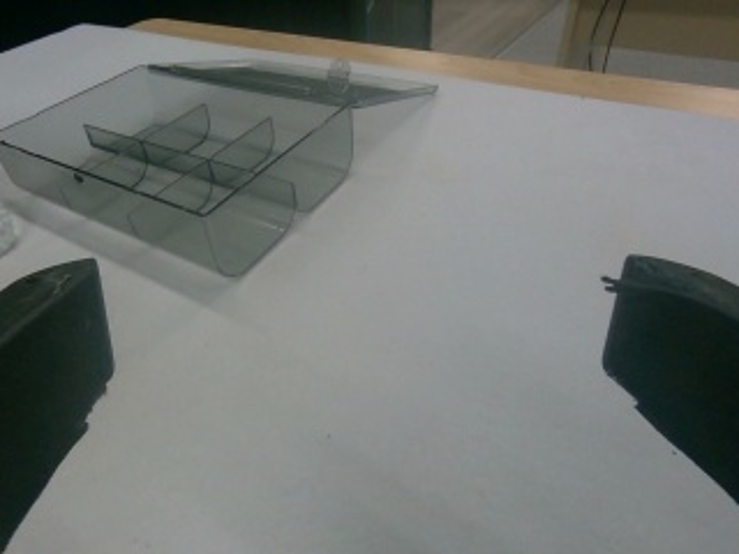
From the viewpoint of this photo, pixel <58, 418> is 65 millimetres away.
Of pixel <1, 412> and pixel <460, 261>, the one in front from the camera's view is pixel <1, 412>.
The nearer to the camera, of pixel <626, 148> and pixel <206, 266>, is pixel <206, 266>.
Looking through the camera, pixel <654, 506> is about 161 millimetres away.
